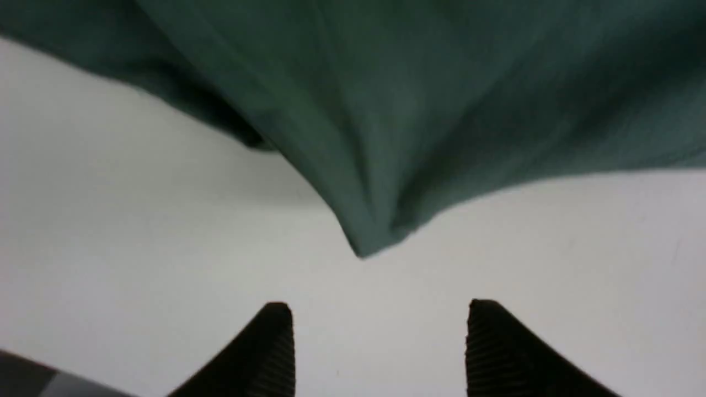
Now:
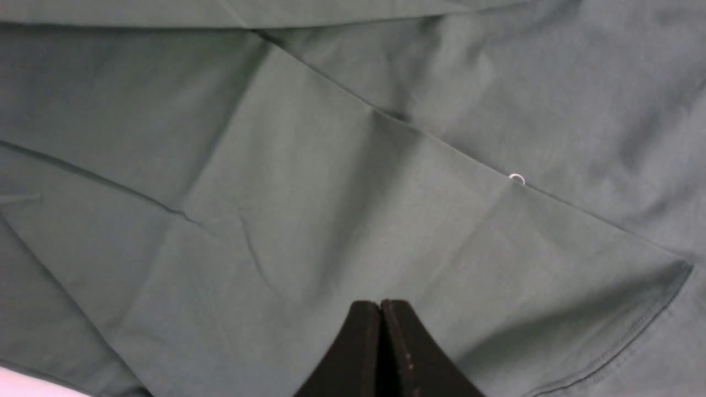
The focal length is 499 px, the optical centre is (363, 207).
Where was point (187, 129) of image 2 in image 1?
out of view
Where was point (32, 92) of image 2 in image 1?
out of view
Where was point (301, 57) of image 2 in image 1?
out of view
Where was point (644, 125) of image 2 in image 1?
out of view
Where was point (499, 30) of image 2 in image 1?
out of view
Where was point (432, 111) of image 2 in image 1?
out of view
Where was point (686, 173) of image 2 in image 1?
out of view
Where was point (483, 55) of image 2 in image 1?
out of view
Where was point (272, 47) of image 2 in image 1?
out of view
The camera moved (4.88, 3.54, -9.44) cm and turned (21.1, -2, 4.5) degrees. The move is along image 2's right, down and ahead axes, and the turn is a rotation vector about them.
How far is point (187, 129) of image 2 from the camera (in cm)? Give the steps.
In image 1: out of view, so can't triangulate
Estimated depth: about 27.0 cm
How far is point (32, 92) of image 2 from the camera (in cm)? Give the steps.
In image 1: out of view, so can't triangulate
Estimated depth: about 27.4 cm
